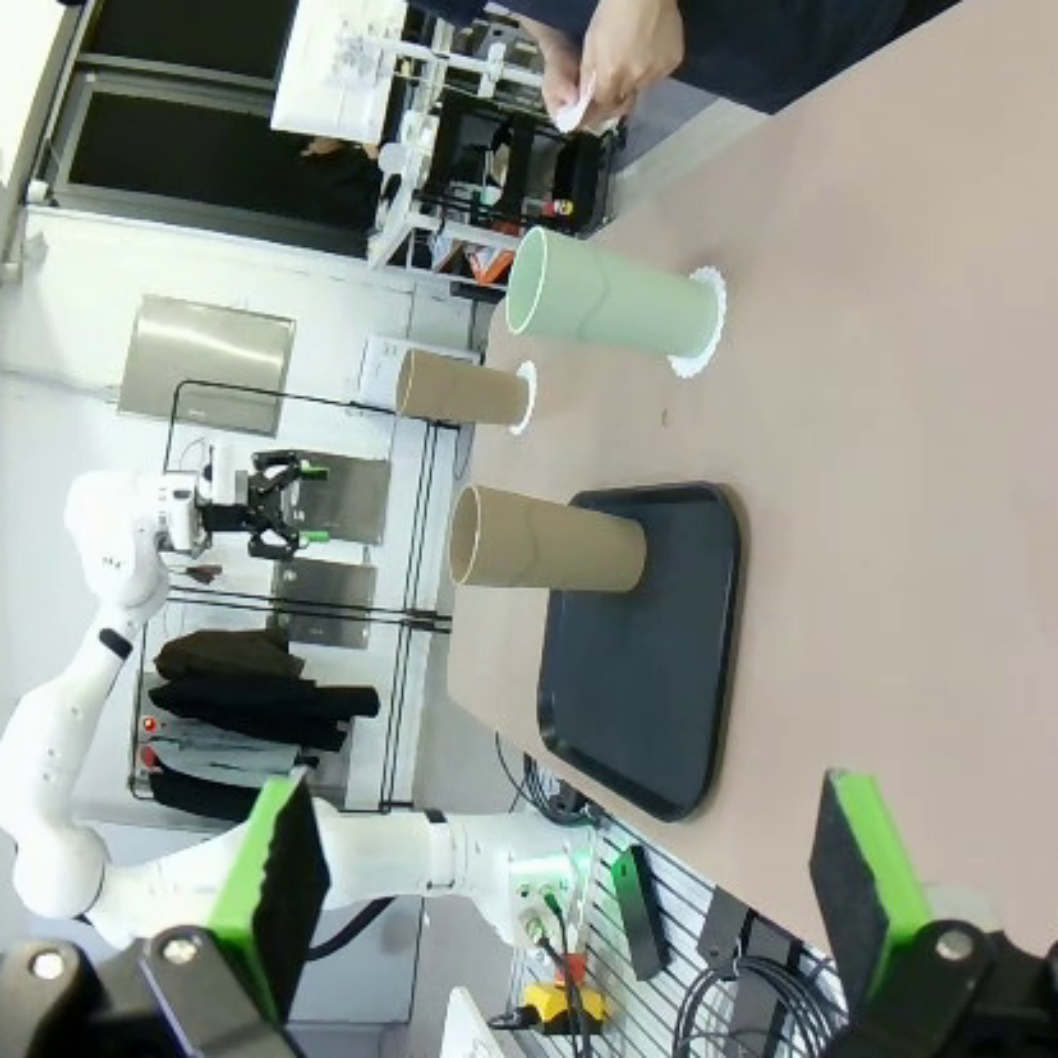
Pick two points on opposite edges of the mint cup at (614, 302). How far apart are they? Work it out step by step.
Actual size ≈ 18.4 cm
Edge pixels: (508, 279), (725, 328)
Size in pixels = √((725 − 508)² + (328 − 279)²) = 222 px
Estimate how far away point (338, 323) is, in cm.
459.0
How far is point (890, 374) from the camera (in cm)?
52.4
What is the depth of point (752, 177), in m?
0.695
